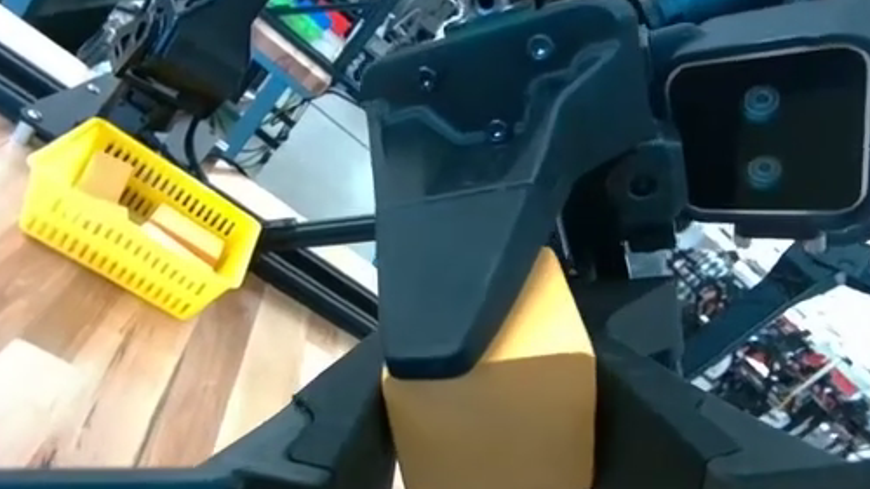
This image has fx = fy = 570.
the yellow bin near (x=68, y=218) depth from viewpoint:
377 millimetres.
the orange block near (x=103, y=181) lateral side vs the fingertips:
Left.
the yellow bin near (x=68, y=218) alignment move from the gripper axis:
Left: 258 millimetres, down: 48 millimetres.
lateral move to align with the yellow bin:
Left: 258 millimetres.
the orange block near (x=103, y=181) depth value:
450 millimetres.
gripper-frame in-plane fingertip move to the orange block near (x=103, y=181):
Left: 278 millimetres, down: 41 millimetres.
